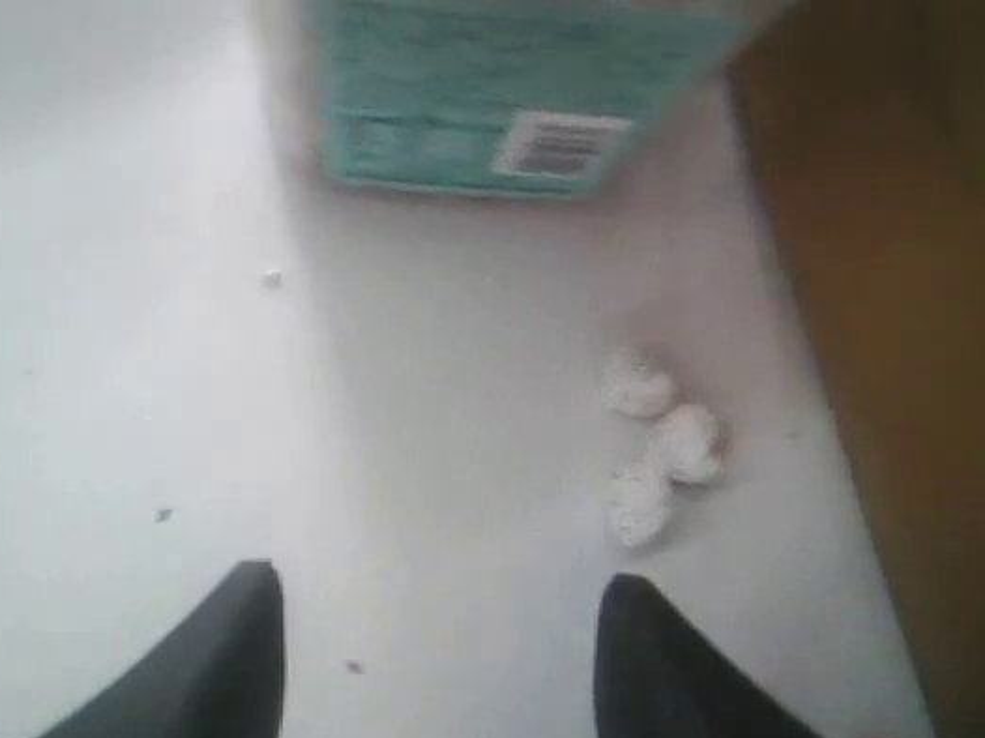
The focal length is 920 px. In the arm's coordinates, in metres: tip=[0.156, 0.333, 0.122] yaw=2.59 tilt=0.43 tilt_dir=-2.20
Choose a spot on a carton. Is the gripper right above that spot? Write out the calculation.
Carton: at (489, 96)
Where the gripper would land: (422, 569)
Error right in the image ≈ 0.008 m
Error up in the image ≈ 0.092 m
Image right, in the arm's axes = (cos(yaw), sin(yaw)) = (cos(2.59), sin(2.59)) = (-0.852, 0.524)
Image up, in the arm's axes = (-sin(yaw), cos(yaw)) = (-0.524, -0.852)
Move = error right × image right + error up × image up = 0.008 × (-0.852, 0.524) + 0.092 × (-0.524, -0.852) = (-0.055, -0.074) m
New position = tip + move = (0.156, 0.333) + (-0.055, -0.074) = (0.101, 0.259) m
Distance to move = √((-0.055)² + (-0.074)²) = 0.092 m
Lined up (within 0.02 m)? 0.092 ≥ 0.02, so no
